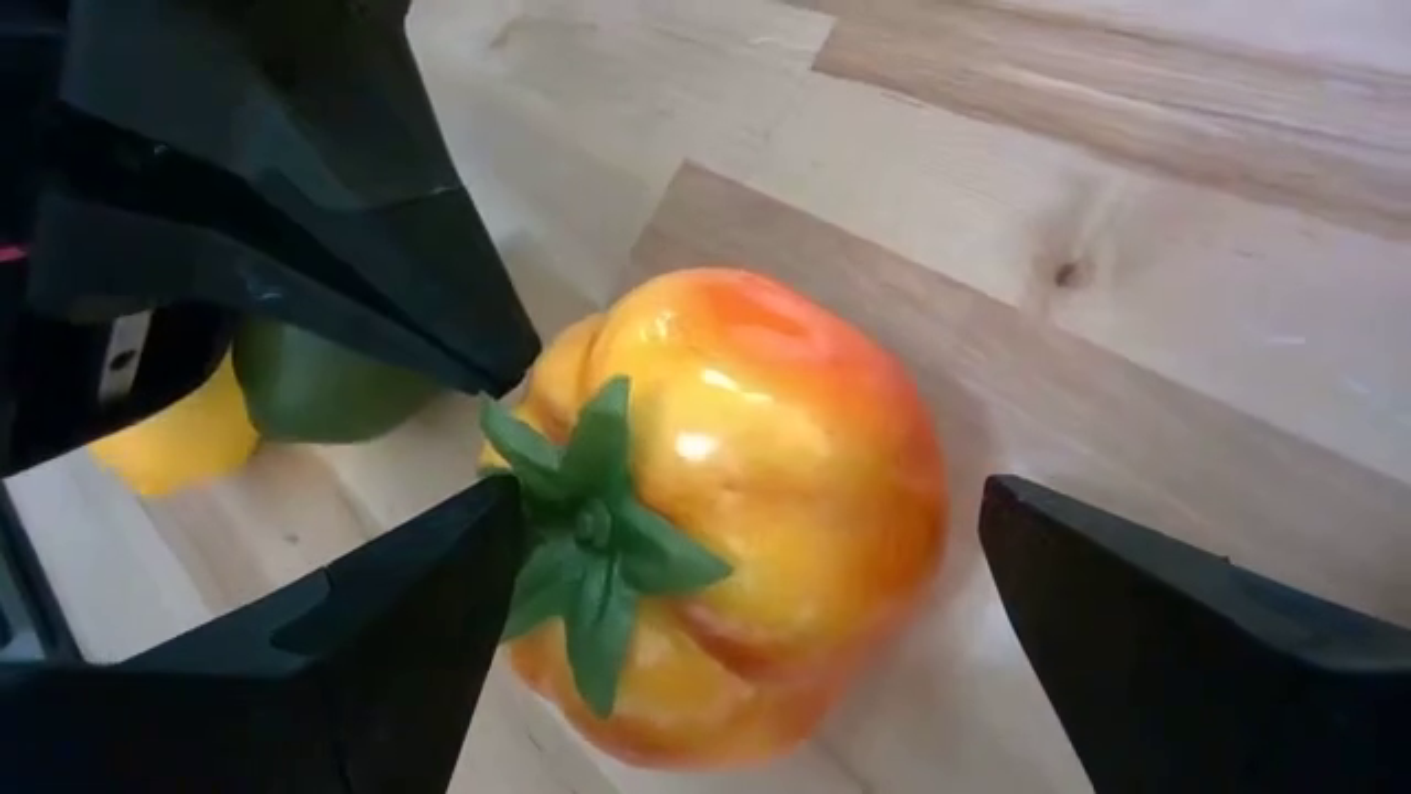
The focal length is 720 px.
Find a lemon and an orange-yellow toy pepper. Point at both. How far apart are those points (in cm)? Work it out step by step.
Lemon: pixel (188, 444), depth ≈ 21.4 cm
Orange-yellow toy pepper: pixel (728, 466), depth ≈ 9.8 cm
Gap in the image plane ≈ 15.9 cm
Depth gap = 21.4 - 9.8 = 11.6 cm
Distance = sqrt(gap in the image plane^2 + depth gap^2) = sqrt(15.9^2 + 11.6^2) = 19.7 cm
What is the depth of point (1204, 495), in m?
0.117
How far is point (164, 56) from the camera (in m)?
0.103
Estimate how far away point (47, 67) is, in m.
0.110
